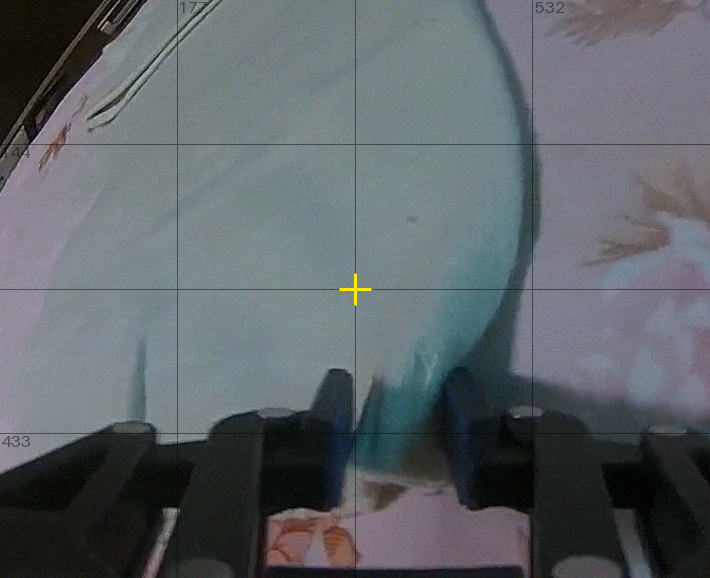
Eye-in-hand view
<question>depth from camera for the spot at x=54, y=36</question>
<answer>That's 1.215m.</answer>
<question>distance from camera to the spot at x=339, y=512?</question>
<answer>Close to 0.175m.</answer>
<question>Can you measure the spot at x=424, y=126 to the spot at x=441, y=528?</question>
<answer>The distance is about 0.127m.</answer>
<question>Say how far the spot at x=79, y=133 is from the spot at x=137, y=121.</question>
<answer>Just about 0.191m.</answer>
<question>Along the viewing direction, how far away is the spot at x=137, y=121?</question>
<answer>Depth: 0.466m.</answer>
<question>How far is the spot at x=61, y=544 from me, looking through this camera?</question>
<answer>Looks like 0.062m.</answer>
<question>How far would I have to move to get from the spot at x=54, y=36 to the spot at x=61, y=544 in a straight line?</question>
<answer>Somewhere around 1.408m.</answer>
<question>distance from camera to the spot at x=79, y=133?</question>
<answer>I'd estimate 0.615m.</answer>
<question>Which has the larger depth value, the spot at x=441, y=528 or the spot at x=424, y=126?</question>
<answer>The spot at x=424, y=126, by depth.</answer>
